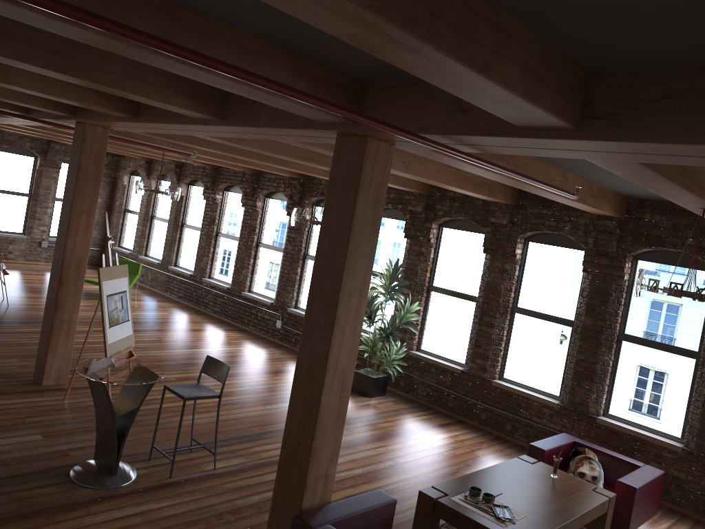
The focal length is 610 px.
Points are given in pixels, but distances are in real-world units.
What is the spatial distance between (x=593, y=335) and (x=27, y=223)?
13.8 m

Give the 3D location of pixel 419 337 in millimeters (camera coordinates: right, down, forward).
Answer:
(1051, 1589, 9546)

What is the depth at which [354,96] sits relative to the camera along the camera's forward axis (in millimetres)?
3824

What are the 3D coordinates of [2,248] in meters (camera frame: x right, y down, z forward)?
(-8.62, 0.30, 15.01)

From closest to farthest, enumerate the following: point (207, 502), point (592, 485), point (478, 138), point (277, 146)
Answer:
point (478, 138)
point (207, 502)
point (592, 485)
point (277, 146)

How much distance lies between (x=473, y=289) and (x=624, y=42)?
6868 millimetres

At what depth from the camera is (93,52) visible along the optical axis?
13.4 feet

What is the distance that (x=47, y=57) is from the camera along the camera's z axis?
3.88 metres

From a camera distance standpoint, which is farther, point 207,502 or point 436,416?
point 436,416

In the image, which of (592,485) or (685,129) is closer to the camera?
(685,129)

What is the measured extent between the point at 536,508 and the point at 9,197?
14661mm

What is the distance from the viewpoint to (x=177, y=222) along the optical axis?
47.6 ft

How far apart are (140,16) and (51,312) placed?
17.5ft

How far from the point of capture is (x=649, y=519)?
6.36 meters

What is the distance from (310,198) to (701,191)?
7.59 m

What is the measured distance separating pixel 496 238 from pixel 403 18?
7.00 meters

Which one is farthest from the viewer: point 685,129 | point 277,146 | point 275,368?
point 275,368

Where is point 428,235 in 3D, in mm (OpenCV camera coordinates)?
(1171, -17, 9388)

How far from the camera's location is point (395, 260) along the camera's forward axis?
33.1ft

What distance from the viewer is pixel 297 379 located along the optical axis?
13.7ft

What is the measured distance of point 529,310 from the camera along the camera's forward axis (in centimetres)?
838

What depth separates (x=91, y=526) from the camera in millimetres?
4430
